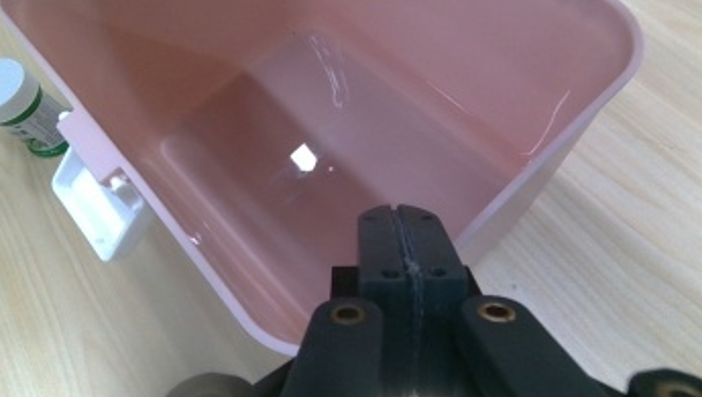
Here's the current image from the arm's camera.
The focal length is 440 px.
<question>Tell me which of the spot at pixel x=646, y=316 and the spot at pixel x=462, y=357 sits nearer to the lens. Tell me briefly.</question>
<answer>Going with the spot at pixel x=462, y=357.</answer>
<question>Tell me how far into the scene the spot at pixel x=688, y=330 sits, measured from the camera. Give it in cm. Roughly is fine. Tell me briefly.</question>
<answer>Estimated at 22 cm.</answer>
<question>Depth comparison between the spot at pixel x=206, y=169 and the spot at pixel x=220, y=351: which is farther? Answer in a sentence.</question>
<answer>The farther one is the spot at pixel x=206, y=169.</answer>
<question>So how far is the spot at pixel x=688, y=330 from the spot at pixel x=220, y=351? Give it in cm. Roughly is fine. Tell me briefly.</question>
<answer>About 24 cm.</answer>
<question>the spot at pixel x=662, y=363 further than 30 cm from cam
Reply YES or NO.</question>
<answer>NO</answer>
